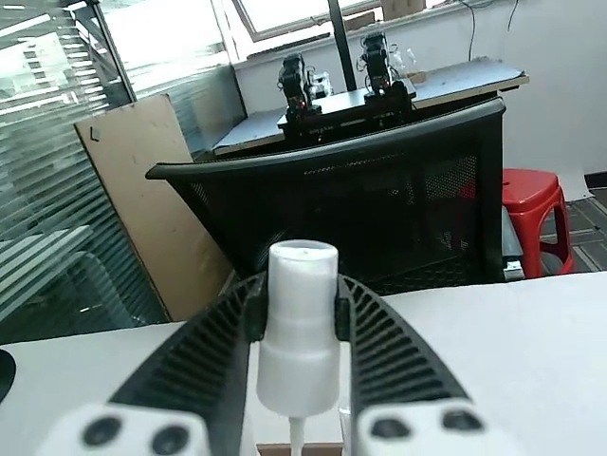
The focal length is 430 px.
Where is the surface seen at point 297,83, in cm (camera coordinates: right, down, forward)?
(-4.2, -42.5, 125.4)

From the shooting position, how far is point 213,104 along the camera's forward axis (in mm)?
1930

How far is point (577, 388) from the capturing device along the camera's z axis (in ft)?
1.179

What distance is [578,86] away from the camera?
6.331 ft

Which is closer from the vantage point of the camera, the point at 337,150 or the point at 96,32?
the point at 337,150

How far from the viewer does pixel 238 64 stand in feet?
7.325

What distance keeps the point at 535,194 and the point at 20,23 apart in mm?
1529

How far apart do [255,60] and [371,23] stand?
60.8 centimetres

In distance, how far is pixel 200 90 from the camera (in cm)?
183.7

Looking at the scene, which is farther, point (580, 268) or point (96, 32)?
point (580, 268)

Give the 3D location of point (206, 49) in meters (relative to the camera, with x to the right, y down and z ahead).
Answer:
(-0.475, -0.805, 1.937)

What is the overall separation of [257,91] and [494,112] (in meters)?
1.927

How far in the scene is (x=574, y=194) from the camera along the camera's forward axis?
213.1 cm

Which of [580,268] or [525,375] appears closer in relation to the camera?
[525,375]

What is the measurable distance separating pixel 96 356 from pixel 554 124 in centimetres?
212.7

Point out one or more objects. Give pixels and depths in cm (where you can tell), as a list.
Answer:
- black mesh chair [379, 199]
- red stool [536, 214]: 137.6 cm

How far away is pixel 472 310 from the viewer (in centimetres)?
47.9

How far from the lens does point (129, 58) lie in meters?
1.395
